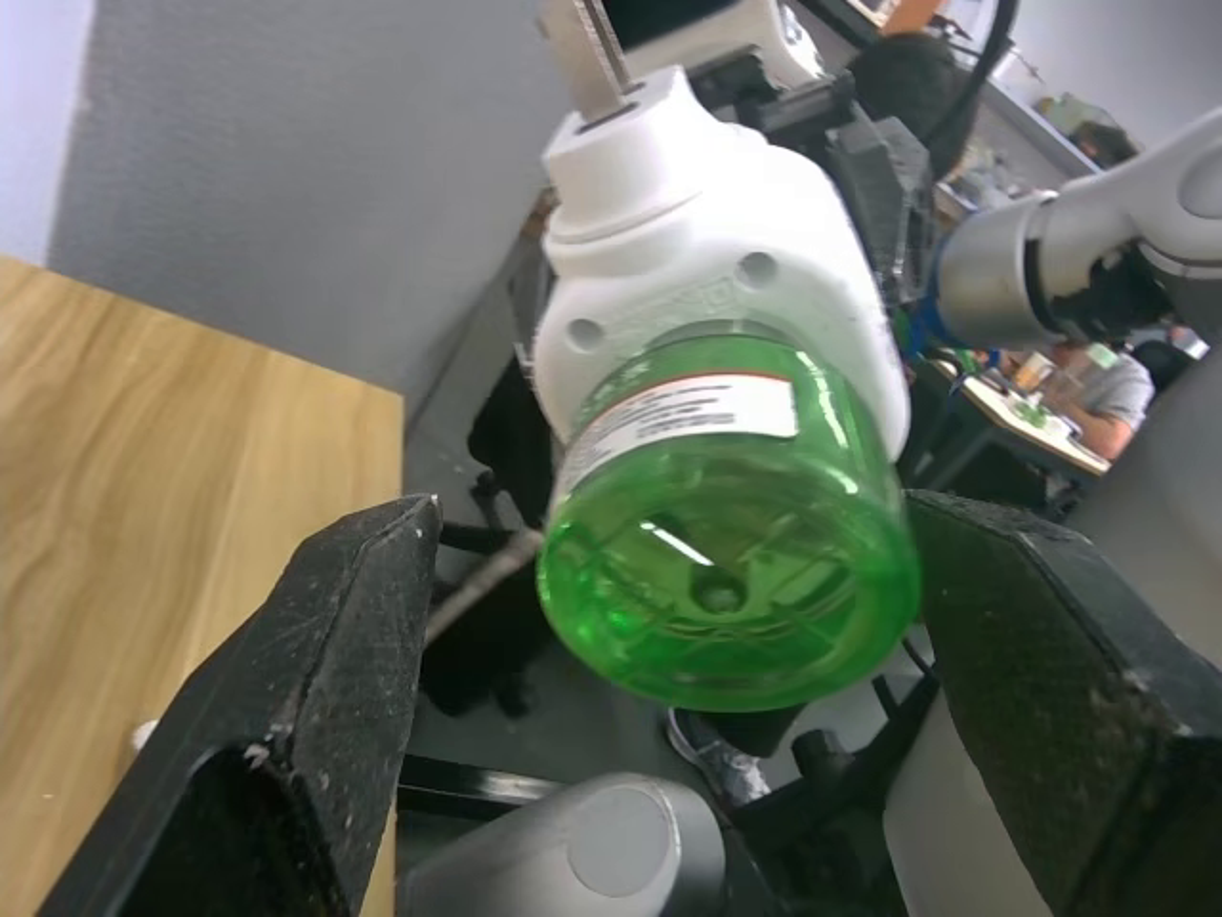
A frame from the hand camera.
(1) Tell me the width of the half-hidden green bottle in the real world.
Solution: 0.044 m
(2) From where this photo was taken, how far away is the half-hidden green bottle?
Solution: 0.094 m
